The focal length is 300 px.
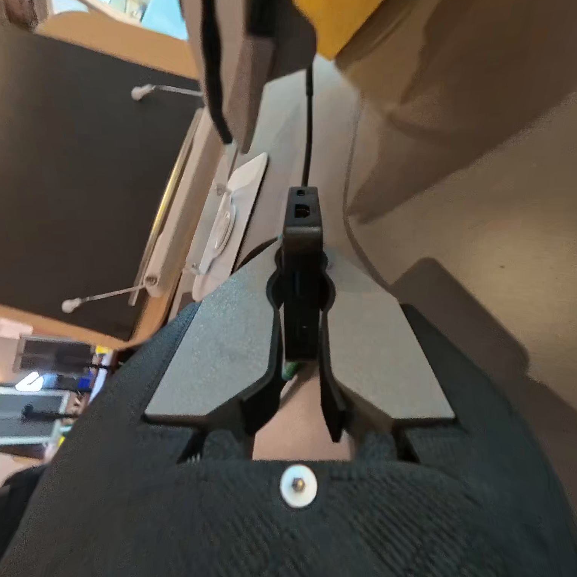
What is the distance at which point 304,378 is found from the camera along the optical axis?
0.209 meters

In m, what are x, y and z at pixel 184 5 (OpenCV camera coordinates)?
(-0.056, -0.157, 0.163)

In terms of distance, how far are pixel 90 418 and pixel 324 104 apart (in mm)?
325

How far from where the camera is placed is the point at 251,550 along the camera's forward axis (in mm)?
45

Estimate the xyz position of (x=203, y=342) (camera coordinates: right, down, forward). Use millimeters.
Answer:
(-22, 14, 83)

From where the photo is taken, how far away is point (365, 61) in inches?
9.91

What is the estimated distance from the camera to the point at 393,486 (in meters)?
0.051

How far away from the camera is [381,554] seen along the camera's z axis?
0.044 meters

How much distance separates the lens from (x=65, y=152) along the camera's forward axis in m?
0.325

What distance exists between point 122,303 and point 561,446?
33.3 centimetres

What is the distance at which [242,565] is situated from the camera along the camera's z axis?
1.75 inches

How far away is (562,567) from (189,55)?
1.443 feet

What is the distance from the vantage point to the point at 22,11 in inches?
190.92

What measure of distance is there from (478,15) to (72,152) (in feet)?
1.222

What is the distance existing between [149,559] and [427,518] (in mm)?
41

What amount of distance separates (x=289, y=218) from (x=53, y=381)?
3.029 meters

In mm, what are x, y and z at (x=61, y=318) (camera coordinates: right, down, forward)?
(-222, 28, 315)

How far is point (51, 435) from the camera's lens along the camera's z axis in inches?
63.02
